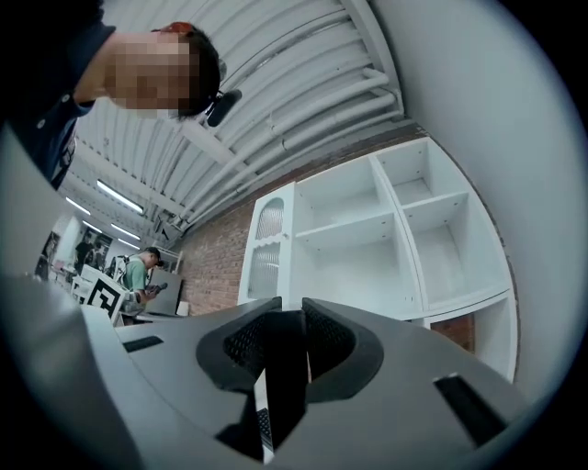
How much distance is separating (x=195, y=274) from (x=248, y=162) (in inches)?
69.05

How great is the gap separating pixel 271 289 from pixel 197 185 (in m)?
2.422

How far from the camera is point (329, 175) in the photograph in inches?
26.47

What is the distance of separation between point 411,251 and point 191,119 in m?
2.095

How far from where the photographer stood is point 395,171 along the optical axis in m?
0.577

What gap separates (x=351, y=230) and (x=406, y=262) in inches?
9.07

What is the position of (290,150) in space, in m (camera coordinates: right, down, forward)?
(-0.031, -0.788, 1.199)

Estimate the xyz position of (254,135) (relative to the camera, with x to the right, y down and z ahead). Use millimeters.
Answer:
(-460, -1128, 1374)

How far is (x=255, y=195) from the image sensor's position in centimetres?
163.9

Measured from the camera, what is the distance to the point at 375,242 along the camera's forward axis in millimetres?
612

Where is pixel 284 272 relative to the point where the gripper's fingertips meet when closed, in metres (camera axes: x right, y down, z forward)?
(-0.031, 0.099, 0.422)

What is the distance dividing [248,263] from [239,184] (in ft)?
4.115

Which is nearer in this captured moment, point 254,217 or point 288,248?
point 288,248

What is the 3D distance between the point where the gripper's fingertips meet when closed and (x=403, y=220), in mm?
452

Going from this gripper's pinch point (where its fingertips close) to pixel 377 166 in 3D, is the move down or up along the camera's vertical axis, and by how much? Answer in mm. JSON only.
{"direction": "up", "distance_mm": 337}

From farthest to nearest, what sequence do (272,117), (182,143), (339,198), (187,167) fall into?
1. (187,167)
2. (182,143)
3. (272,117)
4. (339,198)

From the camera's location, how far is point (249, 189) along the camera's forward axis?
5.441ft

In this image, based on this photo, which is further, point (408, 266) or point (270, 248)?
point (270, 248)

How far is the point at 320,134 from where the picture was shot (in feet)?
3.439

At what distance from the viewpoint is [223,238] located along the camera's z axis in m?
1.649

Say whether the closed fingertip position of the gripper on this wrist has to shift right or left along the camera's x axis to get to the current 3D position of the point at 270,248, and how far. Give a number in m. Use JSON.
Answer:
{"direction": "left", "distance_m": 0.102}

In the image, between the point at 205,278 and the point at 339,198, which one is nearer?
the point at 339,198

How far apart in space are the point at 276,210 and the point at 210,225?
1914 mm

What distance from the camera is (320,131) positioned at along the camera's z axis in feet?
3.209

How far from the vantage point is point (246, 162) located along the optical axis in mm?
1425

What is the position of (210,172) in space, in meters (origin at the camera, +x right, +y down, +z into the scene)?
(-1.254, -0.923, 1.814)

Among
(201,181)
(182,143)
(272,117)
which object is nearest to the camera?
(272,117)
